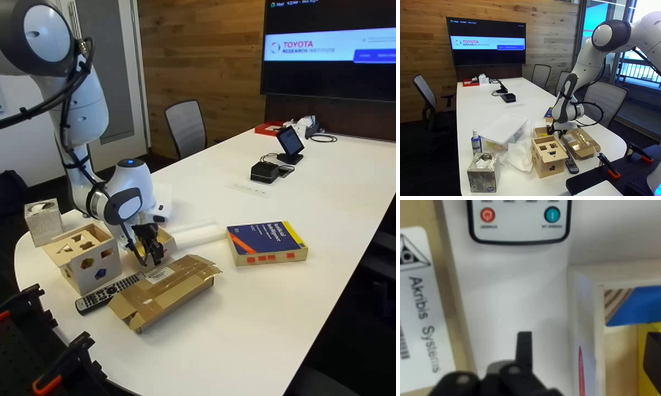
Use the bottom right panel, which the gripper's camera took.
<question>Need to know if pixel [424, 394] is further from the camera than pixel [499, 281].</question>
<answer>No</answer>
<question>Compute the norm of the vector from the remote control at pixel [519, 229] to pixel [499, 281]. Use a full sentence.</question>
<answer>Measured in 3D, the distance from the remote control at pixel [519, 229] to pixel [499, 281] is 0.037 m.</answer>
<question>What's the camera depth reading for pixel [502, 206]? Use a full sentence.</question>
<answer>Looking through the camera, pixel [502, 206] is about 0.166 m away.</answer>
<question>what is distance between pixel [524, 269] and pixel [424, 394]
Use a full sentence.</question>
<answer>The straight-line distance between pixel [524, 269] and pixel [424, 394] is 0.088 m.</answer>
